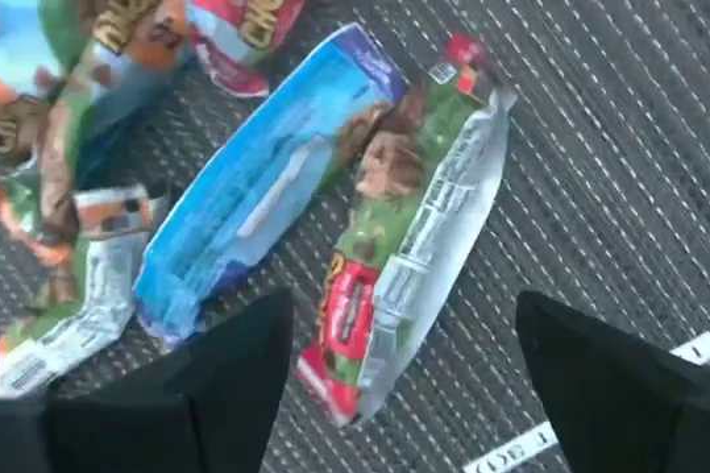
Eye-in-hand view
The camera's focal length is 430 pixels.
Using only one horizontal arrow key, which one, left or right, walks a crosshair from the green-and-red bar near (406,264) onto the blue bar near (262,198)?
left

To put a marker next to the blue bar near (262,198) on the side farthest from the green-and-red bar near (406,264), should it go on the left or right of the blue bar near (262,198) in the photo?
left

